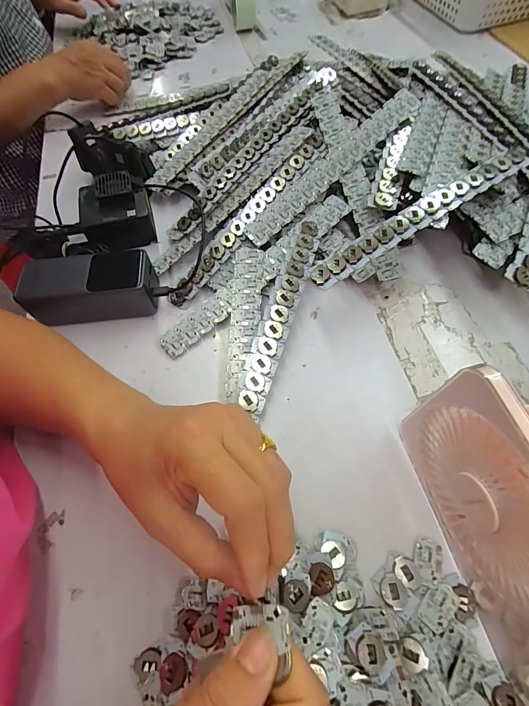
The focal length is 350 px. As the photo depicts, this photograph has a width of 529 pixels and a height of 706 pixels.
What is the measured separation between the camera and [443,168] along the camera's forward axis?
1.185ft

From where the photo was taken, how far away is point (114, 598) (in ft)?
0.845

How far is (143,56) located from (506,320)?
76.6 centimetres

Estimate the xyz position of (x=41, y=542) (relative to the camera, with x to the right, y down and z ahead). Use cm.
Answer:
(-18.0, 15.2, 27.5)

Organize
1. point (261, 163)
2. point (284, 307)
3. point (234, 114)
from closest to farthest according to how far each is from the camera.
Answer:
point (284, 307) < point (261, 163) < point (234, 114)

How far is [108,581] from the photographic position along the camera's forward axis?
0.860 feet

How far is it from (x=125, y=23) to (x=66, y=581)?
0.979 meters

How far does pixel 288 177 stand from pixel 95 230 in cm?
22.9

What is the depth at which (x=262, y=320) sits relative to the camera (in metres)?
0.341

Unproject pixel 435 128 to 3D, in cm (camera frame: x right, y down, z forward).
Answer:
(19.2, -25.3, 39.2)

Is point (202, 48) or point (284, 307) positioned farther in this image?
point (202, 48)

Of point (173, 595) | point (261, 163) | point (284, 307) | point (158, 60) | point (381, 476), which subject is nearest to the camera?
point (173, 595)

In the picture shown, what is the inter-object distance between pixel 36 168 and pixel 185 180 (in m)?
0.424

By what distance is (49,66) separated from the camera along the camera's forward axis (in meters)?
0.508

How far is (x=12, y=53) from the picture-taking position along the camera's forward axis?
54.0 cm

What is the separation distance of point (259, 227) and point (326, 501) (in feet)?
0.925

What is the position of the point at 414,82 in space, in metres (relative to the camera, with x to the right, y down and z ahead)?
(0.187, -0.339, 0.433)

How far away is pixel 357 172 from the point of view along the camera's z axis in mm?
391

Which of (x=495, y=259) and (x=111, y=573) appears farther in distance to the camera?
(x=495, y=259)

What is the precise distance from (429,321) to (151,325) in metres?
0.289

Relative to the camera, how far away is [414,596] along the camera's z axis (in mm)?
251

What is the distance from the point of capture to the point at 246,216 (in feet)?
1.275

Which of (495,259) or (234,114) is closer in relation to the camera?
(495,259)
